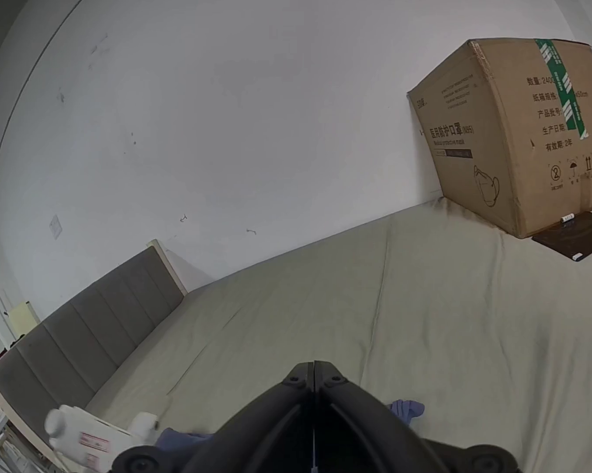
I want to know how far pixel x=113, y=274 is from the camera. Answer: 97.3 centimeters
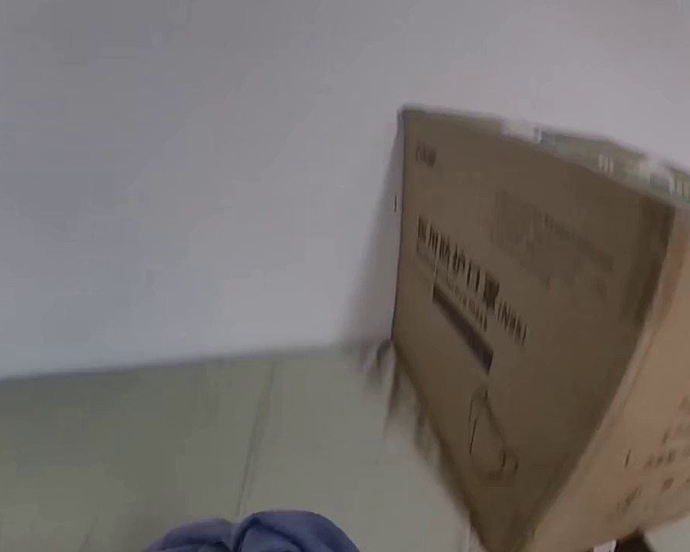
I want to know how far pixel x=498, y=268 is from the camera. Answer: 56.4 centimeters
